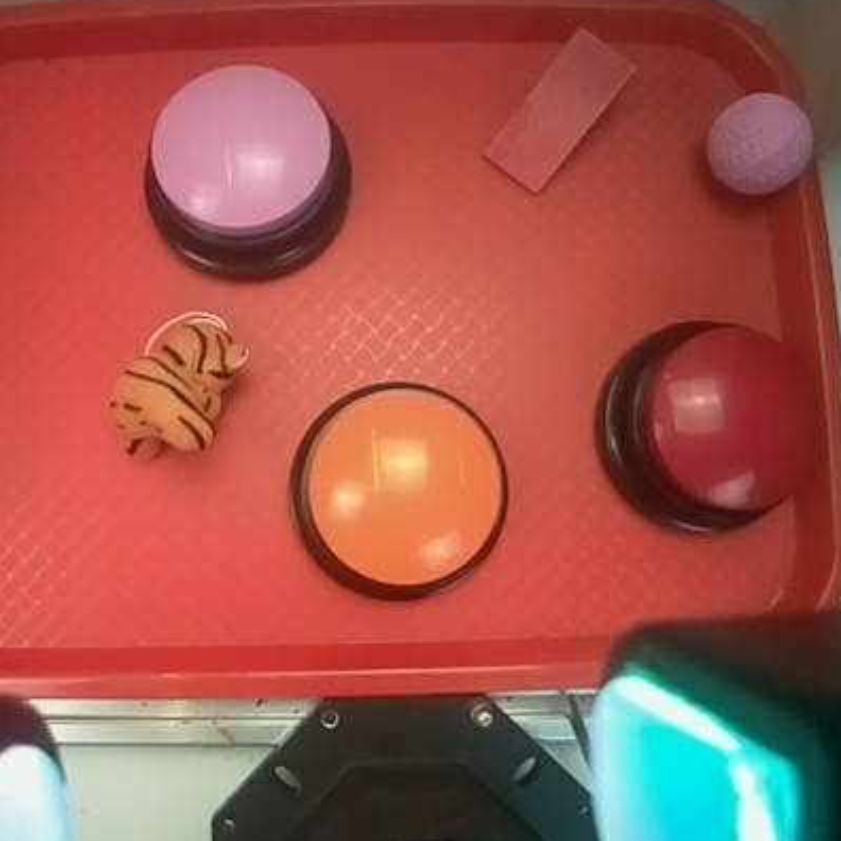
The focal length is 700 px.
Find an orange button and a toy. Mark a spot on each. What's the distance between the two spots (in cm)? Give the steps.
Orange button: pixel (398, 485), depth ≈ 27.1 cm
Toy: pixel (177, 385), depth ≈ 27.0 cm
Gap in the image plane ≈ 9.3 cm
Depth gap = 27.1 - 27.0 = 0.1 cm
Distance = sqrt(gap in the image plane^2 + depth gap^2) = sqrt(9.3^2 + 0.1^2) = 9.3 cm
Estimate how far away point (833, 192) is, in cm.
31.5
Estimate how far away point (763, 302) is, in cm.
30.7
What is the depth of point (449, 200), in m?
0.309
